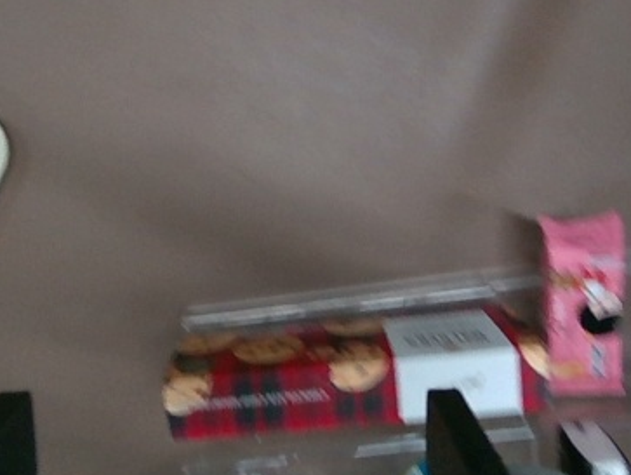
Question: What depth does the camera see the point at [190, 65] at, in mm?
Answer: 502 mm

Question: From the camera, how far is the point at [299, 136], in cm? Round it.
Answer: 51 cm

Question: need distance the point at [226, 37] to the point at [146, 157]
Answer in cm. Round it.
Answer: 11 cm

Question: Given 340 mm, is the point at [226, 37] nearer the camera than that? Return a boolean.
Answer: False

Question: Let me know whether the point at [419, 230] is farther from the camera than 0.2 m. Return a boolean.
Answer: True

